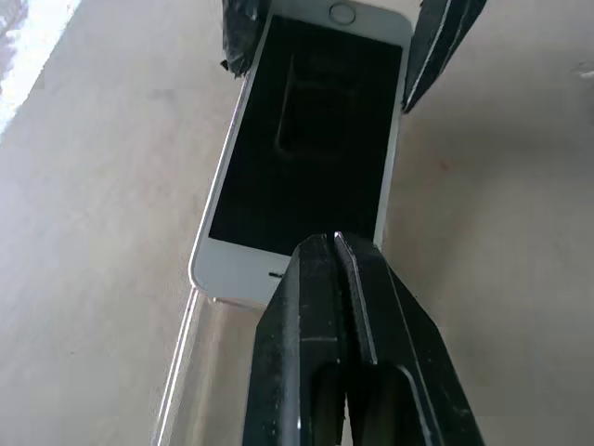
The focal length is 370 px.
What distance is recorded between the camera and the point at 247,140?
12.2cm

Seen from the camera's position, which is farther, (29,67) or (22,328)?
(29,67)

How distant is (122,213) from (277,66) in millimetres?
79

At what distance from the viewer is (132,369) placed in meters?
0.107

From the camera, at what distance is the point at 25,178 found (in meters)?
0.146

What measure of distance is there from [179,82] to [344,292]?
149 millimetres

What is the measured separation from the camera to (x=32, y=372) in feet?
0.352

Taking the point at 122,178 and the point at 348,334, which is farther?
the point at 122,178

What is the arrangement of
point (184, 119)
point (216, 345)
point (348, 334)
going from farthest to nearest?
point (184, 119) → point (216, 345) → point (348, 334)

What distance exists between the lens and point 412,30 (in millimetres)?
133

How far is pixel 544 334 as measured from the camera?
111 millimetres

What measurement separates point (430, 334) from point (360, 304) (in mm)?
12

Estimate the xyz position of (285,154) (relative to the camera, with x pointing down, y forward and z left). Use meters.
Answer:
(-0.022, 0.118, 0.004)

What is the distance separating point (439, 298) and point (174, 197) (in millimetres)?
100

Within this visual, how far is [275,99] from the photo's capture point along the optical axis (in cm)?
12.8

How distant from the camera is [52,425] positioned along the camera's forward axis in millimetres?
100

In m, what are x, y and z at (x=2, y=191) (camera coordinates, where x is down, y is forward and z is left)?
(-0.013, 0.143, 0.117)
